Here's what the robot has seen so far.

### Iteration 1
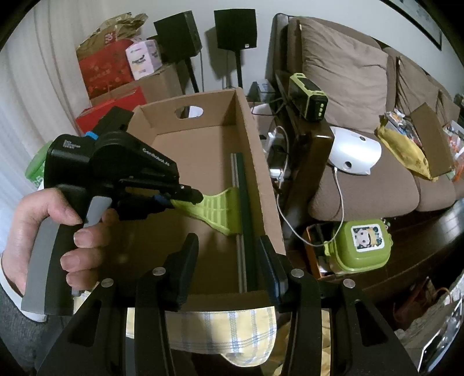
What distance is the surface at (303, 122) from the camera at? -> 38.7 centimetres

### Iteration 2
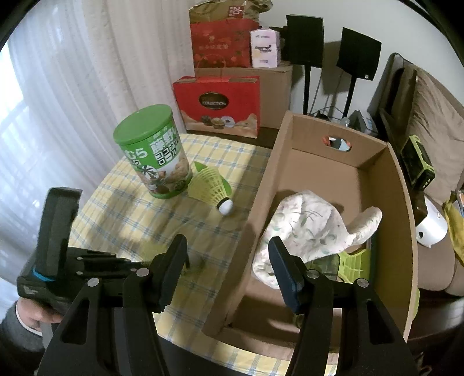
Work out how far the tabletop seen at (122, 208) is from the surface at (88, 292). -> 28.4 centimetres
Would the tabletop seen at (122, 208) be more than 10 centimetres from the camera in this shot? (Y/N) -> Y
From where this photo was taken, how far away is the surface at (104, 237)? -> 26.1 centimetres

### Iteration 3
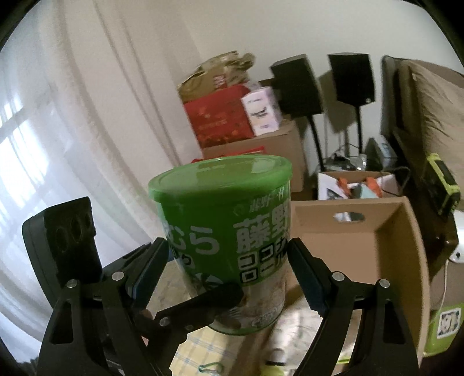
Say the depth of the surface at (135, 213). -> 47.7 centimetres
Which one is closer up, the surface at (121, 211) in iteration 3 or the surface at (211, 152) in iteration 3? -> The surface at (121, 211) in iteration 3
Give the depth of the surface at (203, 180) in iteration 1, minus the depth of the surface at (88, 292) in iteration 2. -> 23.1 centimetres
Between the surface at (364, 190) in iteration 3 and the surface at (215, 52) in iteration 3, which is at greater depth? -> The surface at (215, 52) in iteration 3
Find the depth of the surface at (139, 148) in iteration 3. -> 47.0 centimetres
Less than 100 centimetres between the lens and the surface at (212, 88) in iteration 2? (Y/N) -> Y
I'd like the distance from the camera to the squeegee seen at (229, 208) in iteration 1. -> 24.0 centimetres
